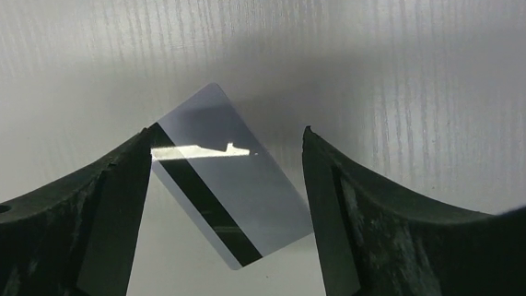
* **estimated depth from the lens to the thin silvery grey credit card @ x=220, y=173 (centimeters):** 17.4
